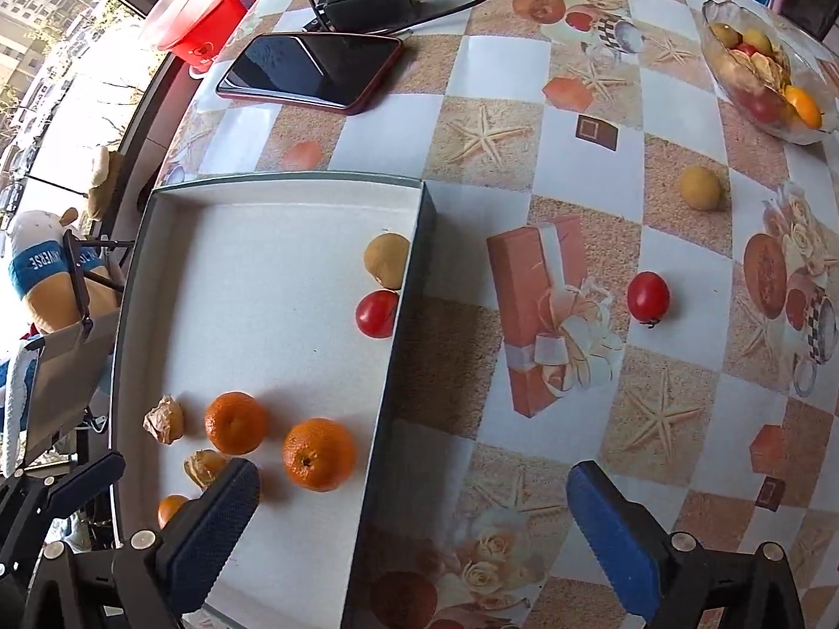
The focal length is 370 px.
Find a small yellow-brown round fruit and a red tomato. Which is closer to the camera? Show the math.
Small yellow-brown round fruit: at (701, 190), depth ~ 13.0 cm
Red tomato: at (375, 312), depth ~ 16.8 cm
Depths: 13.0 < 16.8
Closer: small yellow-brown round fruit
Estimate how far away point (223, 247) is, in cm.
21.1
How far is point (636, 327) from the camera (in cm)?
15.6
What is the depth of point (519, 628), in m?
0.16
